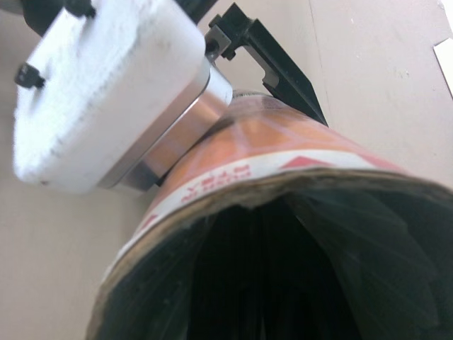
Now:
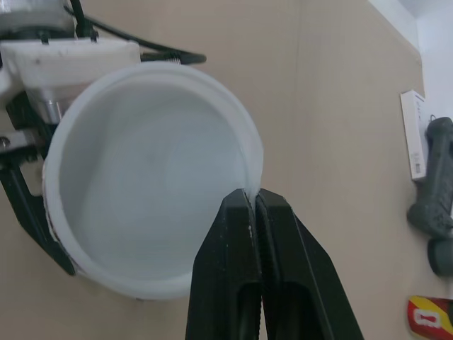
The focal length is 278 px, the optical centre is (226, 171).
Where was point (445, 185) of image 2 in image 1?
out of view
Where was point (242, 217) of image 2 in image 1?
on the gripper
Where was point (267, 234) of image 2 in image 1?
on the gripper
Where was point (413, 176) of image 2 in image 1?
out of view
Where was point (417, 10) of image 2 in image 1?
out of view
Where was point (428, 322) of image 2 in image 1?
out of view
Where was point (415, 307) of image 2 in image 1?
out of view
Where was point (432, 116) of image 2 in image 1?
out of view
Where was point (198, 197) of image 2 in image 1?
out of view
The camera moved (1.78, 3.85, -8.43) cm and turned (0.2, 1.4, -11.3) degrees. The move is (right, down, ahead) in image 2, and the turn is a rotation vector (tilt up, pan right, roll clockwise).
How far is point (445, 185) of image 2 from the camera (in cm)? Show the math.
In image 1: out of view, so can't triangulate
Depth by eye: about 46.8 cm
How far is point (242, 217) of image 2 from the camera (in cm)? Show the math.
In image 1: it moves with the camera, so can't triangulate
Depth by eye: about 7.2 cm
